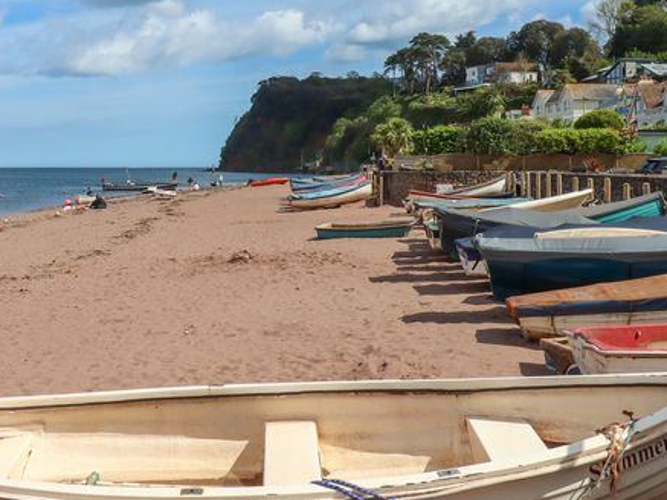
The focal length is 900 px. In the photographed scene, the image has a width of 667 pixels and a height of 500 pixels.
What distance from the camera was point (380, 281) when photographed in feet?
55.6

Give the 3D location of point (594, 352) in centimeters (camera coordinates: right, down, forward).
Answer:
(189, 73, 719)

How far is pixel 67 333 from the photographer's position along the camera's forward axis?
12958 millimetres

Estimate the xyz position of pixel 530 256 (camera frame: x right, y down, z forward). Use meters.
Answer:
(2.67, 0.05, 13.17)

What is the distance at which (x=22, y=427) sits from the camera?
6155 millimetres

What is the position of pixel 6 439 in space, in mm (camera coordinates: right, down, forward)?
(-2221, 1297, 6014)

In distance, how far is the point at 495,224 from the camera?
58.4ft

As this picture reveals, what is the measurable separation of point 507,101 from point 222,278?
2593 inches

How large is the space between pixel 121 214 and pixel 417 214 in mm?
21347

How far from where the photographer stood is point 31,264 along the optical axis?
23.0 metres

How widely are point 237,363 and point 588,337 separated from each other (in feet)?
14.4

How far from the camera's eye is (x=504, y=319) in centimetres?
1296

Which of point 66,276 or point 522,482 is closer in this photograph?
point 522,482

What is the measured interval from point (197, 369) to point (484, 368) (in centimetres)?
314

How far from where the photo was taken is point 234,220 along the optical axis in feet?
118

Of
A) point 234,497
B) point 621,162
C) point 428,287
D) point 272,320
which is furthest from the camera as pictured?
point 621,162

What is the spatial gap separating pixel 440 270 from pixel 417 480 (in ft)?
43.1

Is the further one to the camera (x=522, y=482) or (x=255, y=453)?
(x=255, y=453)

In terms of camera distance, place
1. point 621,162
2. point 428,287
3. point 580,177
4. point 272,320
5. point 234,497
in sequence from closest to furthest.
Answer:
1. point 234,497
2. point 272,320
3. point 428,287
4. point 580,177
5. point 621,162

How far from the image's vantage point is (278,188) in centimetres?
6320

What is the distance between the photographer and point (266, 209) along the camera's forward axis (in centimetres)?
4156

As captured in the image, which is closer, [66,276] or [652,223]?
[652,223]

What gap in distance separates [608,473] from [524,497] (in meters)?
0.46
